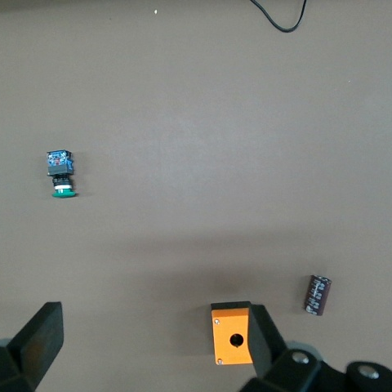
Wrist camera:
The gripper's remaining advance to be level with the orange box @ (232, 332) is 323 mm.
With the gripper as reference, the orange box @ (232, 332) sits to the right.
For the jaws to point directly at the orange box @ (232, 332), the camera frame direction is down.
